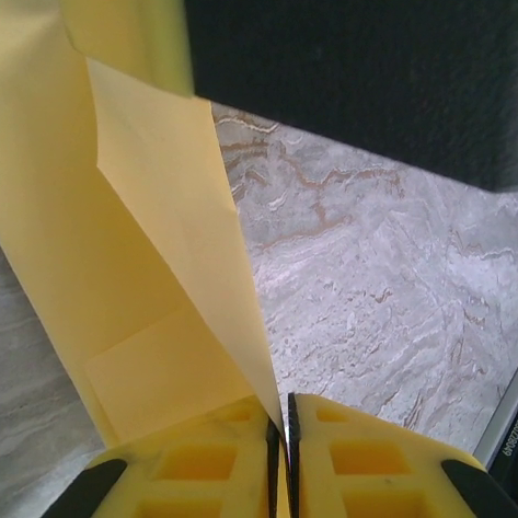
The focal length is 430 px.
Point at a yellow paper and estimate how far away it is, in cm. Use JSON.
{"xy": [8, 95], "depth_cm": 7.9}
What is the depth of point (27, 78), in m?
0.081
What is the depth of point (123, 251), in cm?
9.7
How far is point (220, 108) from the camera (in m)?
0.116
